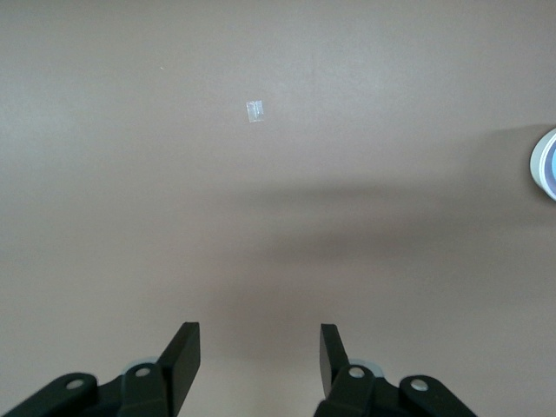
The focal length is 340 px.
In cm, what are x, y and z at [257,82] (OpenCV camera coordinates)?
(-3.5, -19.4, 50.4)

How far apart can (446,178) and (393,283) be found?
0.608 feet

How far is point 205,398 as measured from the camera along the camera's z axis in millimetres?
665

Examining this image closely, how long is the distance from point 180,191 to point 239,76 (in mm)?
208

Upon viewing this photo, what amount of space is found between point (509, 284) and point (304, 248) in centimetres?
32.7

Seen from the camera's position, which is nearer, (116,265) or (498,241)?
(498,241)

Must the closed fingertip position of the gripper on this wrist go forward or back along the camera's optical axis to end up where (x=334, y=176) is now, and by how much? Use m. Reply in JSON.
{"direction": "forward", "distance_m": 0.358}

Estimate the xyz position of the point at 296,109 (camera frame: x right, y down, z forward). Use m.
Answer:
(0.024, -0.154, 0.506)

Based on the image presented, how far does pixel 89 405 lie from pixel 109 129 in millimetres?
542

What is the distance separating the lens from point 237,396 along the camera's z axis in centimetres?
65.3

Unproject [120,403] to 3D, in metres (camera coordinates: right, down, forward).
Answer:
(-0.050, 0.059, 0.103)

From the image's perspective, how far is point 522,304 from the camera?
1.738 feet

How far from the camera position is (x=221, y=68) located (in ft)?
1.664

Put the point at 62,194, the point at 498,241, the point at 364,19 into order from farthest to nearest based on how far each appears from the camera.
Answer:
the point at 62,194, the point at 498,241, the point at 364,19

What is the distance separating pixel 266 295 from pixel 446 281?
0.980 ft

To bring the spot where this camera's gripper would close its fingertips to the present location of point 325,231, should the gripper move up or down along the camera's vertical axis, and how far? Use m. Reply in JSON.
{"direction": "up", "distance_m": 0.031}

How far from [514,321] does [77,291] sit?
777mm

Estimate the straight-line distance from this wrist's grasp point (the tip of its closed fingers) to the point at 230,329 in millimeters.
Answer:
484

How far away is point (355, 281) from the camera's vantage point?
0.559m

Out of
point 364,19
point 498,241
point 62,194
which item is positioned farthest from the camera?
point 62,194

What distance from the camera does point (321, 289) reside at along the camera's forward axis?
0.571m

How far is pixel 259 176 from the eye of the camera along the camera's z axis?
0.539 metres

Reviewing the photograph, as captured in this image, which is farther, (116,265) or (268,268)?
(116,265)

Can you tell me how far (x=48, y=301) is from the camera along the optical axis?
26.01 inches

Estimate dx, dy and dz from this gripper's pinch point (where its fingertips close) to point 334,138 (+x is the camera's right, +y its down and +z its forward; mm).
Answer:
(92, -174, 344)

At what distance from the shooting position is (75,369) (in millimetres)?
695

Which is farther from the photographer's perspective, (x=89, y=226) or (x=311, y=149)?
(x=89, y=226)
